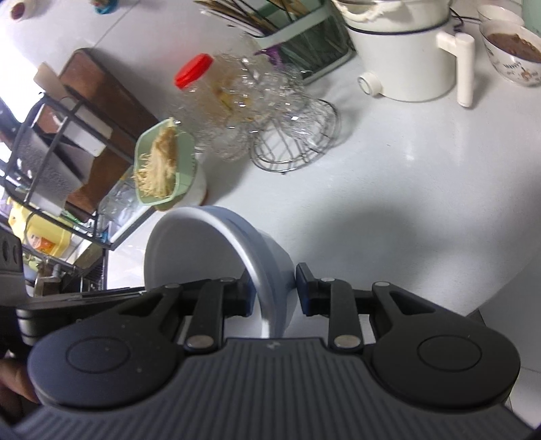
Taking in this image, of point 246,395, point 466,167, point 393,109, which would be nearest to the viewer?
point 246,395

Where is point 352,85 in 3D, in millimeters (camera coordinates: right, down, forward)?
(145, -226, 408)

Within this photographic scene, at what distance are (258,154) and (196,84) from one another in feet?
0.59

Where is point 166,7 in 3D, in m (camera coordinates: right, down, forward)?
(-0.215, -0.401, 0.347)

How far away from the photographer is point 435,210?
25.1 cm

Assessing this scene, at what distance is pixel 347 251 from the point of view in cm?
28.8

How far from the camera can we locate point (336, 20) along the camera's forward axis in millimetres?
383

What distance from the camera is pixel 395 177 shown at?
0.972 feet

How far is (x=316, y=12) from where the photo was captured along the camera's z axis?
0.35 m

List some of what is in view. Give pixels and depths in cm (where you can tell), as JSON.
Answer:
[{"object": "filled bowl", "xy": [511, 47]}, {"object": "red-capped jar", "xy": [210, 88], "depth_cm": 38.2}, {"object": "dark rack", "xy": [51, 159]}]

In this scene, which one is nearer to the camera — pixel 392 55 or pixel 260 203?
pixel 392 55

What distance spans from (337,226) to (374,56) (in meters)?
0.25

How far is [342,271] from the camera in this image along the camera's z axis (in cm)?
28.0

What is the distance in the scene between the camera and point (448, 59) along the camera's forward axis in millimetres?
243

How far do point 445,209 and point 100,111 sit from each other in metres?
0.61

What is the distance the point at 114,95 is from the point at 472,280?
659mm

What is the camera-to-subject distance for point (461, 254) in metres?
0.21
